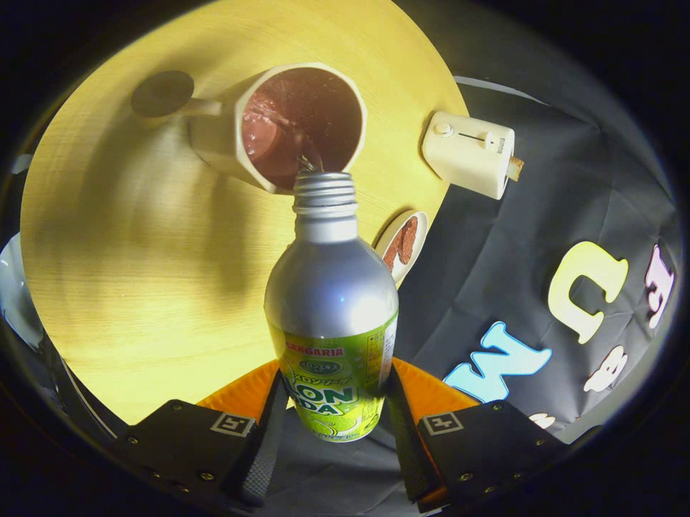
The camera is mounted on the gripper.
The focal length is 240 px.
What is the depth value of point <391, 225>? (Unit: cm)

44.3 cm.

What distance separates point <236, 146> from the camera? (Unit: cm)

9.8 cm.

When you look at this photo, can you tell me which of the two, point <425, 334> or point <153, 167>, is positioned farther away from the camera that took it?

Point <425, 334>.

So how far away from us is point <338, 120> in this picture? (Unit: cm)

14.8 cm.

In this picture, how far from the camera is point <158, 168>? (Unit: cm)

13.9 cm.

